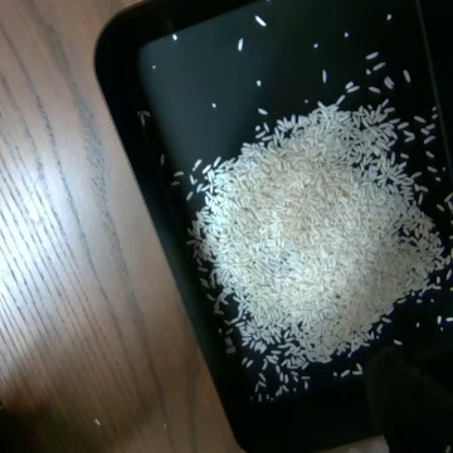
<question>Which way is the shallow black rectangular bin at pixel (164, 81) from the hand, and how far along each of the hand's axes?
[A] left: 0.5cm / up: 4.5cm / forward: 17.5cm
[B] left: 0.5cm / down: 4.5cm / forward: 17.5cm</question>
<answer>A</answer>
